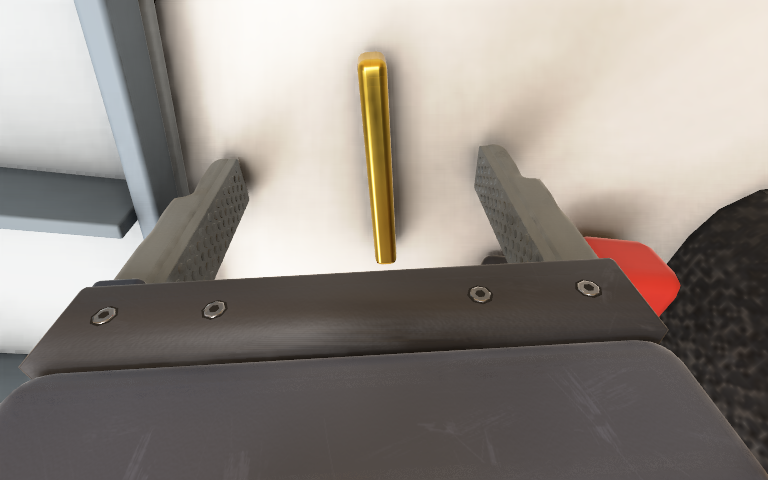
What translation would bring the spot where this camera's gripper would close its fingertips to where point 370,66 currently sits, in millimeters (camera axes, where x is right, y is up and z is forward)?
(5, 29, -36)

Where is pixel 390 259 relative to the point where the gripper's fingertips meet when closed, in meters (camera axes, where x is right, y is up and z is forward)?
(0.013, -0.037, 0.015)

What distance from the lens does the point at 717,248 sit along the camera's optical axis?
183 millimetres

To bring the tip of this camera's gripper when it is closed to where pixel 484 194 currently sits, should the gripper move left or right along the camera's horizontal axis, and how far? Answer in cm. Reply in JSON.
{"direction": "right", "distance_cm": 5.0}

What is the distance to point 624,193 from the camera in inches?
7.05

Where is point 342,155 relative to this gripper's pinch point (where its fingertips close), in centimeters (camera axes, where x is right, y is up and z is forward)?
(-0.8, 0.7, 0.0)

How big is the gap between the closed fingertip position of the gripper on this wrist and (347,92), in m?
0.032

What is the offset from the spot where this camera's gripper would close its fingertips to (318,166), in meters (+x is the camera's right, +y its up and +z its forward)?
(-0.018, 0.003, 0.002)

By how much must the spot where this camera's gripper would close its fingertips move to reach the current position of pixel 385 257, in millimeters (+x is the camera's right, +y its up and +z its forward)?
(11, -36, 14)

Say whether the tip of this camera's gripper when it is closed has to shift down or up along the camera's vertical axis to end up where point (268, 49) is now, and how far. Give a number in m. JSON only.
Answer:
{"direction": "up", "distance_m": 0.039}

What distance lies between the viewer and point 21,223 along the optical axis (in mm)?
125

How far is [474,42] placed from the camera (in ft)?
0.448

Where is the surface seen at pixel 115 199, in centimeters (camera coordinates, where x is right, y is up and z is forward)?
(-9.7, 1.5, 13.9)

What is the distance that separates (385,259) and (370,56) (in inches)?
3.37

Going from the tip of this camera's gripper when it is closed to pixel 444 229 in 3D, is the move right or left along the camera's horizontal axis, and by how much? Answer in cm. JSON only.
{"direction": "right", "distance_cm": 4.0}

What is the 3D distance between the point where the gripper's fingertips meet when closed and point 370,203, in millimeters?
14

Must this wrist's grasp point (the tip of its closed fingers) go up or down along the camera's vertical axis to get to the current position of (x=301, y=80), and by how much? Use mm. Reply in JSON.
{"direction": "up", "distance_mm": 31}

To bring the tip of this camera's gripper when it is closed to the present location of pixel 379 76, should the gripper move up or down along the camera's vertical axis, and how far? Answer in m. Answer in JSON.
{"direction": "up", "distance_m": 0.026}
